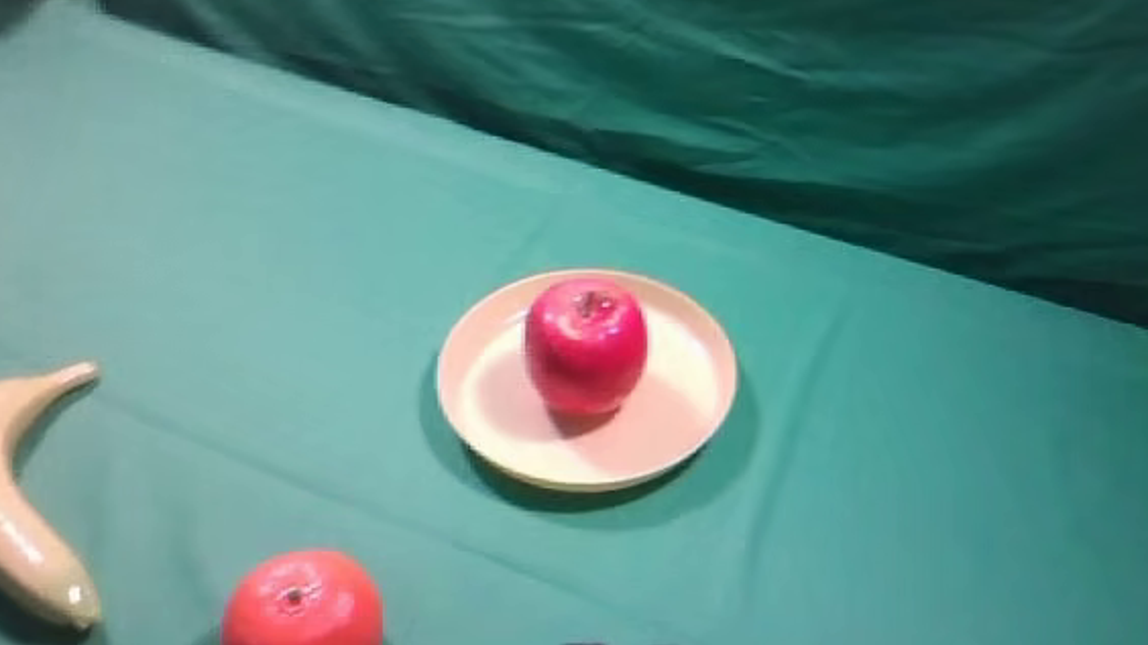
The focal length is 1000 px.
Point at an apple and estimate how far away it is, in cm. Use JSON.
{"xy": [585, 326], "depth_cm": 58.0}
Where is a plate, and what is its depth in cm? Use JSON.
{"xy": [680, 401], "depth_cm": 63.3}
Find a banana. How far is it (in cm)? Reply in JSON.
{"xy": [11, 540], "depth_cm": 52.4}
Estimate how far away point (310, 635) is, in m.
0.47
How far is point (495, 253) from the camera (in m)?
0.73
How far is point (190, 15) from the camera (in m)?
0.94
